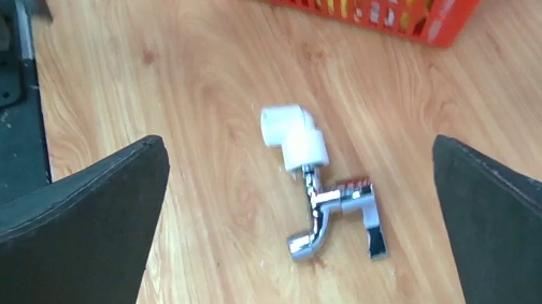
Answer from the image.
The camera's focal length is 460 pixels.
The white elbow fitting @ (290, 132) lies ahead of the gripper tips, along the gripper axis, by 0.14 metres.
